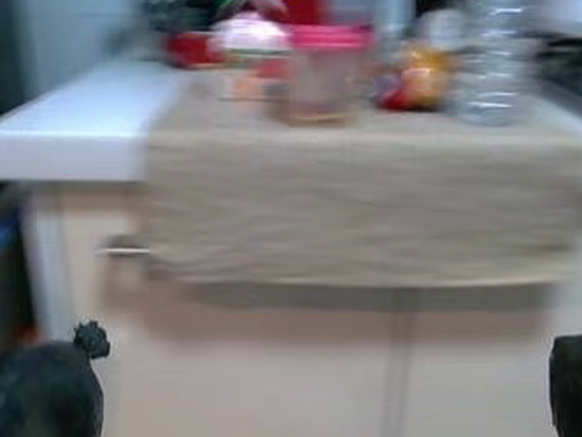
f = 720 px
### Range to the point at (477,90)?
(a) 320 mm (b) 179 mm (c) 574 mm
(c)

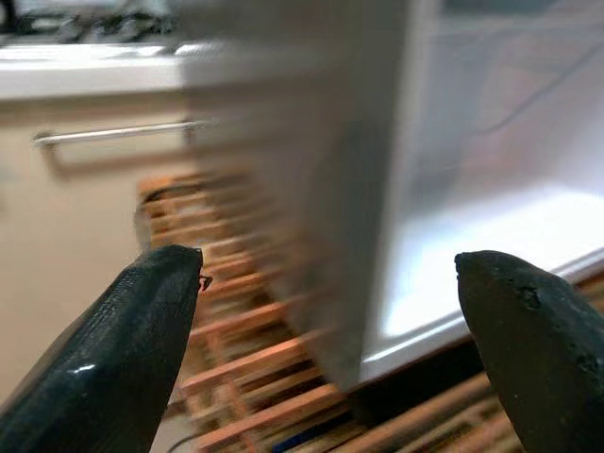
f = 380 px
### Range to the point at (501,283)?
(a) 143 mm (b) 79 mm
(b)

